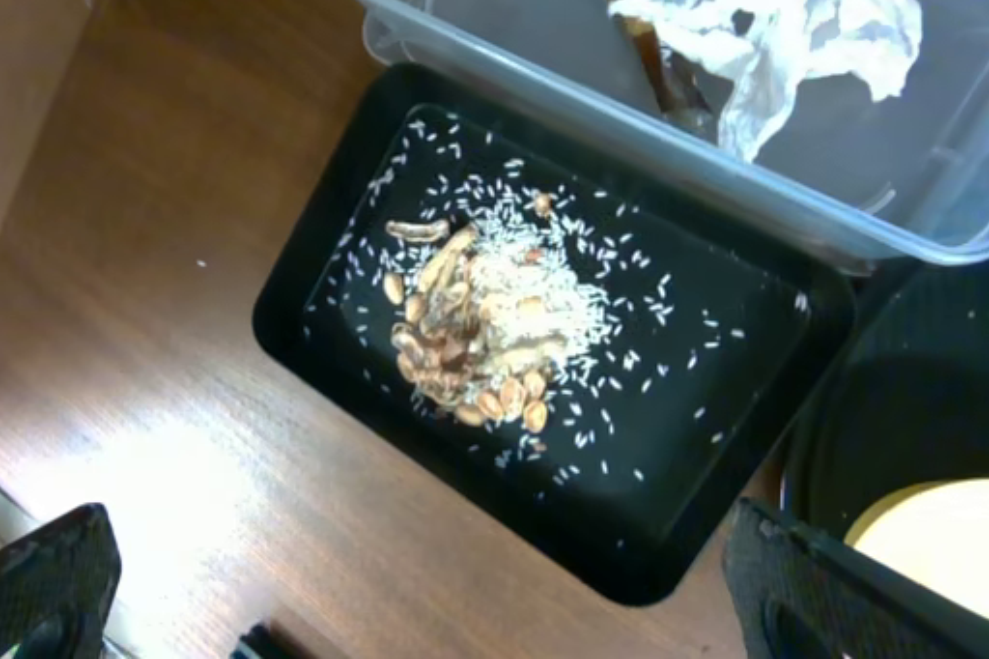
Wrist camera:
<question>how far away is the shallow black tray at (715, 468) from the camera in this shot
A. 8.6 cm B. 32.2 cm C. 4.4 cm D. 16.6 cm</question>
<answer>B</answer>
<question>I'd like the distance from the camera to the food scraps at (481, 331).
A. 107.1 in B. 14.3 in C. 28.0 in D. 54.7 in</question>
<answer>B</answer>
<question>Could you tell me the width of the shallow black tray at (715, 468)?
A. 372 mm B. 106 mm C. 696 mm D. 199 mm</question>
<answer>D</answer>
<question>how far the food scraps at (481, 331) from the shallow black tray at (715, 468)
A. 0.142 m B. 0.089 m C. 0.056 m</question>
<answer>A</answer>
